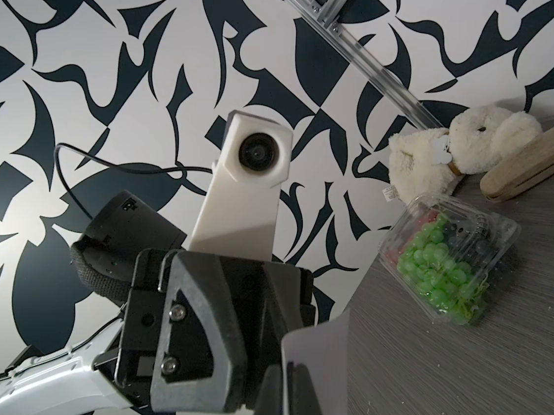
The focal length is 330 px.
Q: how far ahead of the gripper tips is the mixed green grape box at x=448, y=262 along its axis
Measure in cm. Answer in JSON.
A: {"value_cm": 29.7}
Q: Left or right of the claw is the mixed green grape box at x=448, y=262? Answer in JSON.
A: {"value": "right"}
